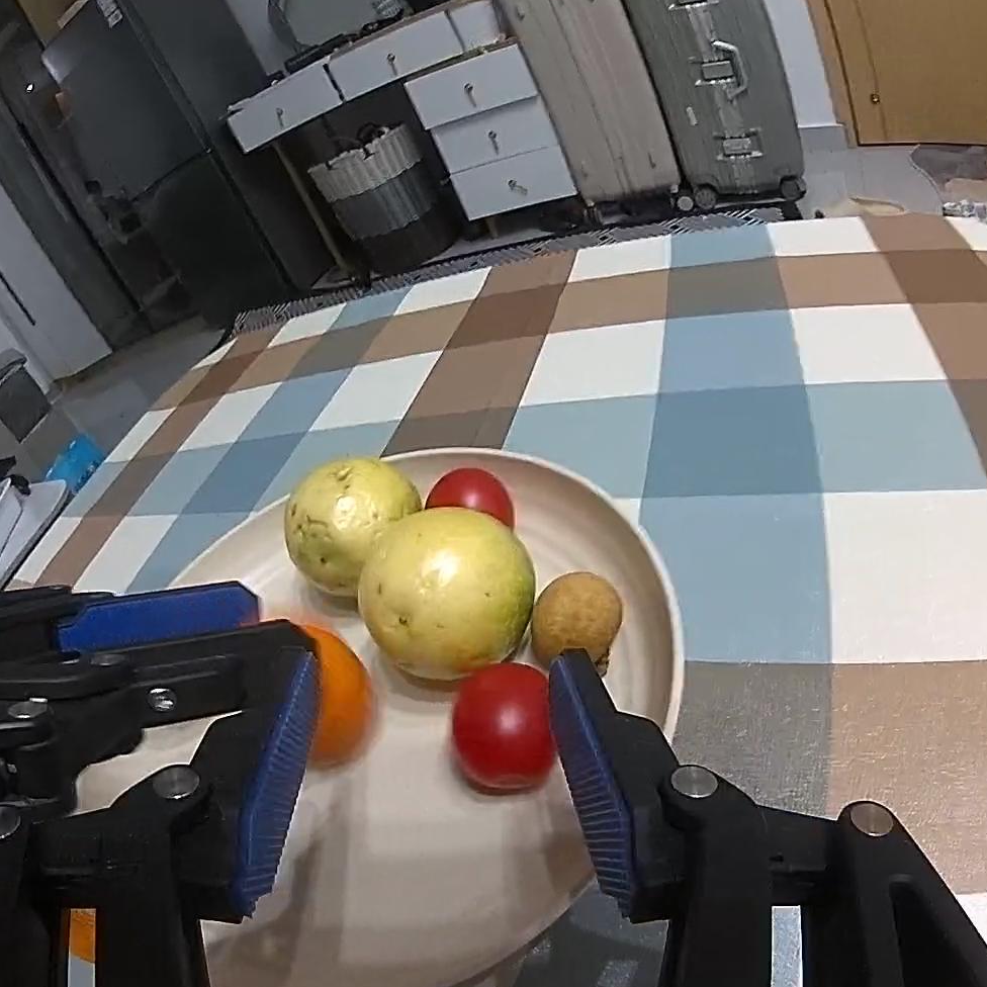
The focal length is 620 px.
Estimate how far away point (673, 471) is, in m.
0.221
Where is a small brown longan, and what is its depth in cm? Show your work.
Position in the image: (575, 617)
Endpoints: (532, 614), (621, 627)
Span in the image = √((621 − 532)² + (627 − 614)²) = 90 px
Real span ≈ 2.5 cm
Depth = focal length × real span / span in the image = 620 × 2.5 / 90 = 17.2 cm
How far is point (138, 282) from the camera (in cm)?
262.5
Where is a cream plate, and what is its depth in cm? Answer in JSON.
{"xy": [646, 561], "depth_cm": 16.5}
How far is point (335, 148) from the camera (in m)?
1.906
